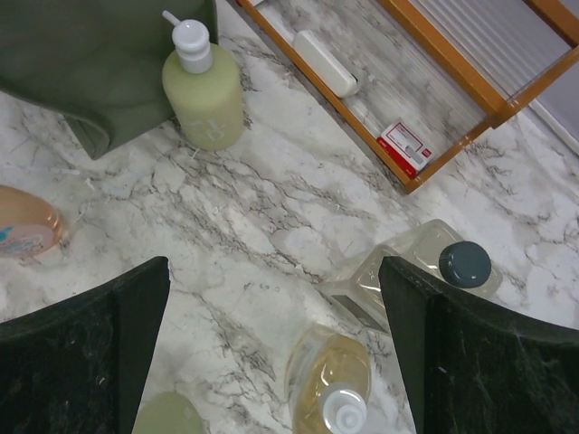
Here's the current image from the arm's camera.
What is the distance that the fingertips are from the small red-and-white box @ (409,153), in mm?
Looks like 355 mm.
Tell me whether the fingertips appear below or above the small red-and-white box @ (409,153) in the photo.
In the photo, the fingertips are below the small red-and-white box @ (409,153).
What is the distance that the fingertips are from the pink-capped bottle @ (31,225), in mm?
Looks like 323 mm.
